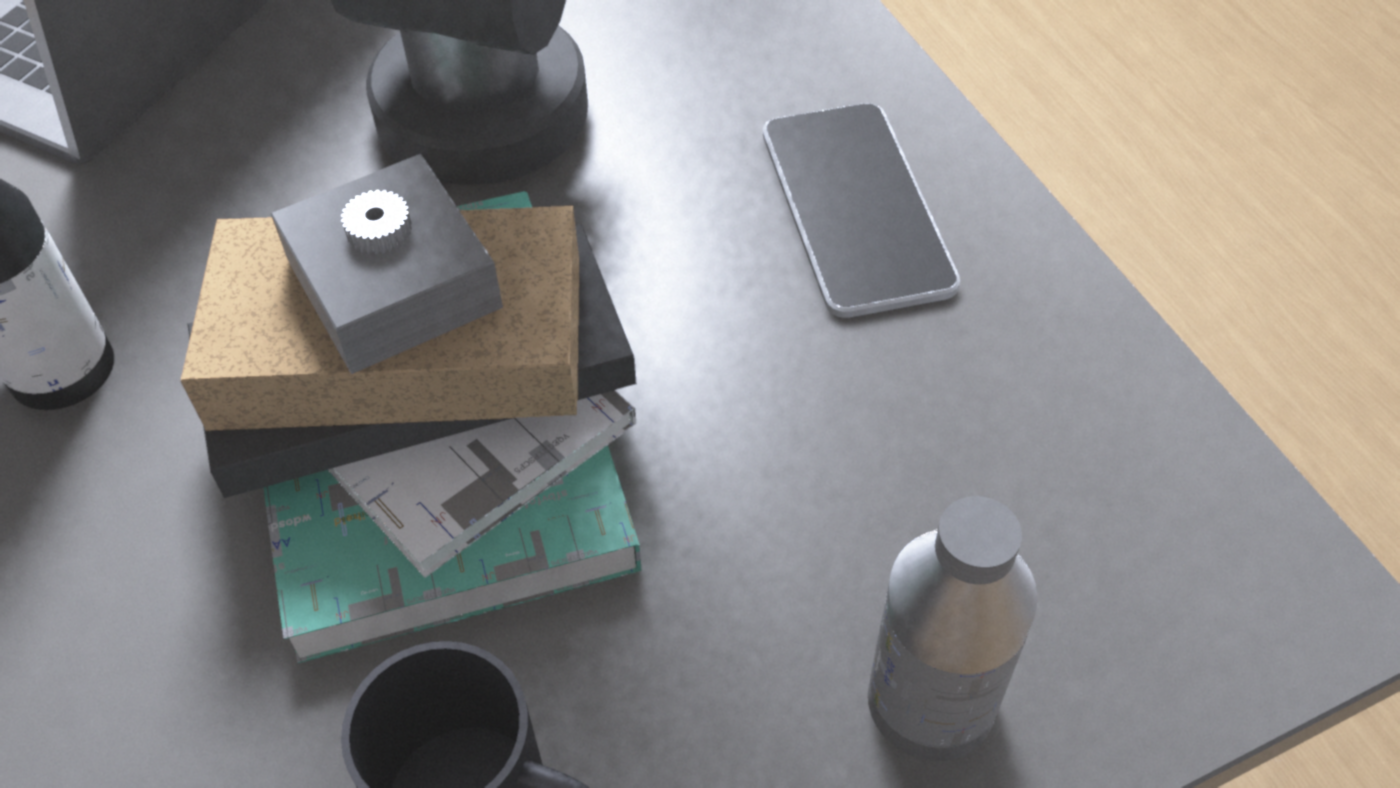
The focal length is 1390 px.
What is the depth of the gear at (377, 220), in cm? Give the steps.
True size ≈ 2.8 cm
Opposite edges: (345, 230), (408, 212)
Size in the image = sqrt((408 - 345)^2 + (230 - 212)^2) = 66 px
Distance from the camera = focal length * true size / size in the image = 1390 * 2.8 / 66 = 59.0 cm
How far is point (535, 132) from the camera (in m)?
0.802
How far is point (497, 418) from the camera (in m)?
0.666
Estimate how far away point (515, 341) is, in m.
0.619
